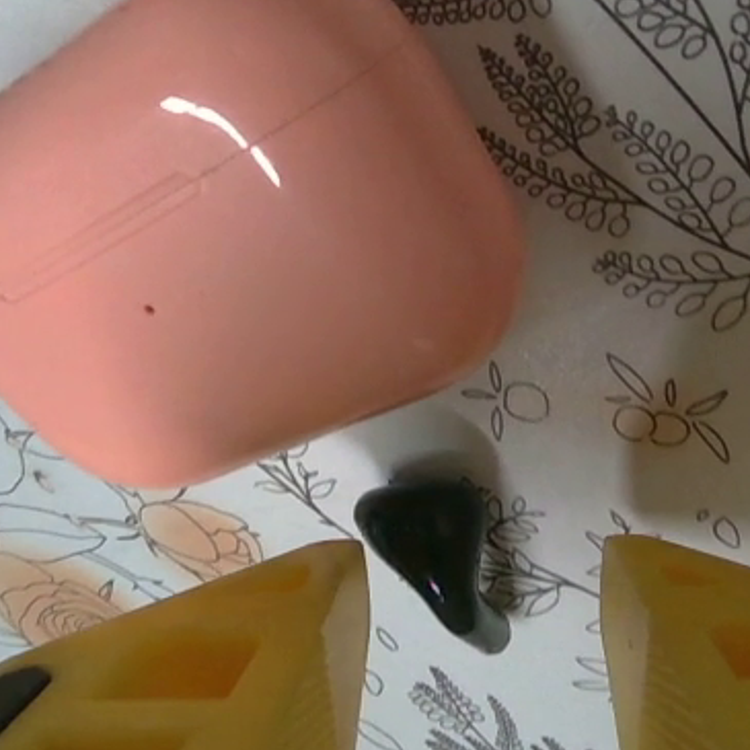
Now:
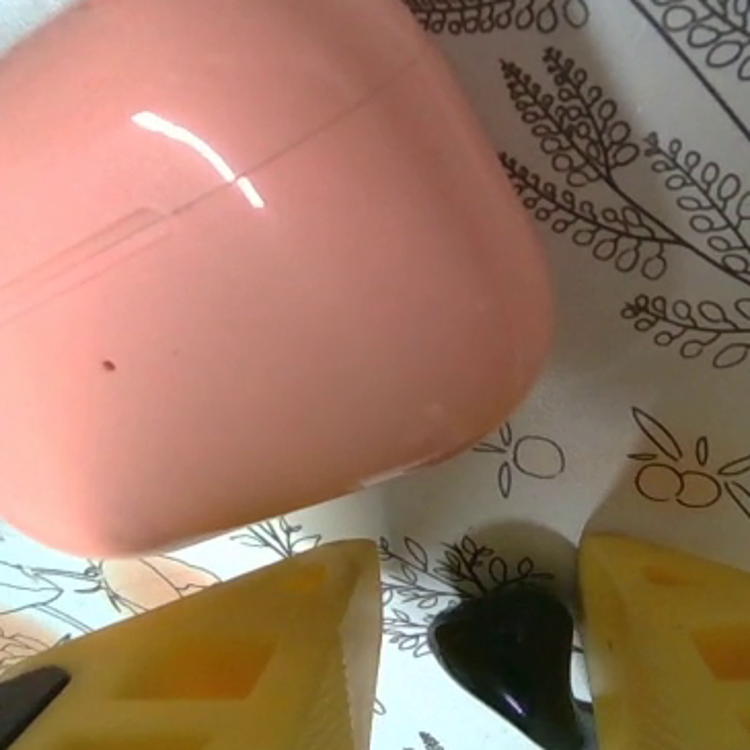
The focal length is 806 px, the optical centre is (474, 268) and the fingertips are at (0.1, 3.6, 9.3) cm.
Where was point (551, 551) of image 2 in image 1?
[542, 490]
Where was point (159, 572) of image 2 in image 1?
[191, 518]
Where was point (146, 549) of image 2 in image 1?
[187, 478]
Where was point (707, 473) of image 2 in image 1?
[677, 414]
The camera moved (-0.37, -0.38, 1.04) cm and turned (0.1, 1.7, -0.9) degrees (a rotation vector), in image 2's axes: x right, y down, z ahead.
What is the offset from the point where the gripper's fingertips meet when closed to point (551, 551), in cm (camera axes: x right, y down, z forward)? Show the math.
Same point in image 1: (542, 490)
Lens distortion: small
Corrected for the turn = (542, 490) rotated by (-0.1, -1.7, 0.9) degrees = (514, 492)
Shift in y = 492 - 551 = -59 px
Pixels from centre = 492 - 268 = 224 px
Depth = (focal length * move down - pixels from centre * move ahead) / shift = (806 * (-0.38) - 224 * 1.04) / (-59) = (-306.28 - 232.96) / (-59) = -539.24 / (-59) = 9.1 cm
Right of the camera = (x - centre x) * depth / focal length = (551 - 474) * 9.1 / 806 = 0.9 cm
Down from the camera = (y - centre y) * depth / focal length = (551 - 268) * 9.1 / 806 = 3.2 cm
From the fingertips = (right, down, depth) - fingertips = (0.9, 3.2, 9.1) - (0.1, 3.6, 9.3) = (0.8, -0.4, -0.2) cm
If I closed now, would that point be between the fingertips? yes
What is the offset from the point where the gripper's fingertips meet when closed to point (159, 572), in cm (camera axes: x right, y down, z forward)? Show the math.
Same point in image 1: (191, 518)
Lens distortion: small
Corrected for the turn = (191, 518) rotated by (-0.1, -1.7, 0.9) degrees = (160, 518)
Shift in y = 518 - 572 = -54 px
Pixels from centre = 518 - 268 = 250 px
Depth = (focal length * move down - pixels from centre * move ahead) / shift = (806 * (-0.38) - 250 * 1.04) / (-54) = (-306.28 - 260) / (-54) = -566.28 / (-54) = 10.5 cm
Right of the camera = (x - centre x) * depth / focal length = (159 - 474) * 10.5 / 806 = -4.1 cm
Down from the camera = (y - centre y) * depth / focal length = (572 - 268) * 10.5 / 806 = 4.0 cm
From the fingertips = (right, down, depth) - fingertips = (-4.1, 4.0, 10.5) - (0.1, 3.6, 9.3) = (-4.2, 0.4, 1.2) cm
If I closed now, would that point be between the fingertips? maybe
